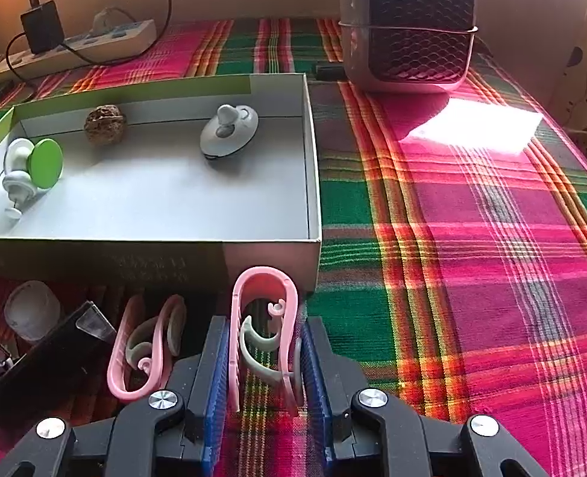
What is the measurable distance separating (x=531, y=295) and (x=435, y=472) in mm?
134

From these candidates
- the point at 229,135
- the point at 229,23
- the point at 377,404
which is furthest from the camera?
the point at 229,23

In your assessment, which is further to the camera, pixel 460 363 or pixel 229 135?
pixel 229 135

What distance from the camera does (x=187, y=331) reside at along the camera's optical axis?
150 millimetres

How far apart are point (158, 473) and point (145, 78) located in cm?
35.1

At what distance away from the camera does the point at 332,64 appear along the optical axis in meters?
0.32

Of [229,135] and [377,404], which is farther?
[229,135]

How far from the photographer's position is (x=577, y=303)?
0.515 feet

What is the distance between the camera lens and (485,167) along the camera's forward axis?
0.23m

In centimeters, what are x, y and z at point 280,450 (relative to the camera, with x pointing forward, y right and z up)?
(12.0, -0.3, -7.7)

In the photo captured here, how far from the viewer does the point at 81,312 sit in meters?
0.12

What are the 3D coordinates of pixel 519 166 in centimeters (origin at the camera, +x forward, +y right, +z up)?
(23.4, 16.8, 5.2)

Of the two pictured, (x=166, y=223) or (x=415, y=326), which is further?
(x=166, y=223)

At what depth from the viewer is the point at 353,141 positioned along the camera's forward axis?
0.794 feet

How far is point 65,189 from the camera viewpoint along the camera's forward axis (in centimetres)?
20.8

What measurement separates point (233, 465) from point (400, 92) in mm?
294

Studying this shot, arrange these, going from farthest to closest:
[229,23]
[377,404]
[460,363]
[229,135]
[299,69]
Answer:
[229,23] → [299,69] → [229,135] → [460,363] → [377,404]

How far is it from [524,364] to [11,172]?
0.30 m

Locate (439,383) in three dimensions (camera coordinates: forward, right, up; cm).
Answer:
(13.6, 6.1, -5.9)

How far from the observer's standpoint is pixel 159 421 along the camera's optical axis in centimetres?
6.9

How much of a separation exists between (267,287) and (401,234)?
0.09 meters

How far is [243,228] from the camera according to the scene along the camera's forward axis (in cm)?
18.8

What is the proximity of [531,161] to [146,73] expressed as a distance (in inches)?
13.97
